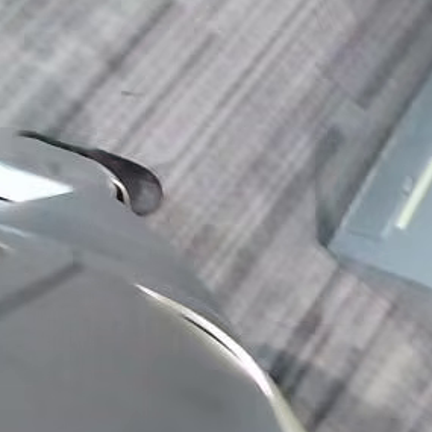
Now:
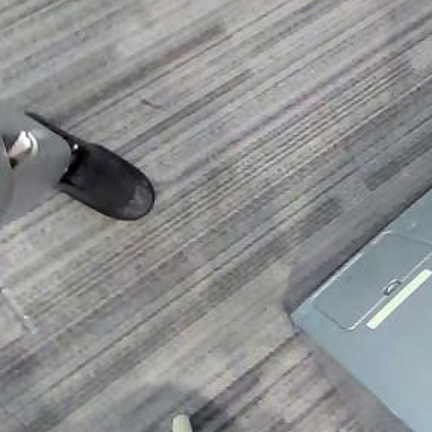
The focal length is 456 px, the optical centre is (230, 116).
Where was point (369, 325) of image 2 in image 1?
[398, 226]
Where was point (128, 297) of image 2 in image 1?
hidden
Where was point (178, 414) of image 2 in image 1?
hidden
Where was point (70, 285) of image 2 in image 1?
hidden
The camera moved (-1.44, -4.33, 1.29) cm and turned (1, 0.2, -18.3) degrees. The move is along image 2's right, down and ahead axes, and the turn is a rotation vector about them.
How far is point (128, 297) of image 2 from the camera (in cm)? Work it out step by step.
Match in image 1: hidden, so can't triangulate
Depth ≈ 55.9 cm
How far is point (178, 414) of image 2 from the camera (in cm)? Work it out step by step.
Match in image 1: hidden, so can't triangulate
Depth ≈ 55.6 cm
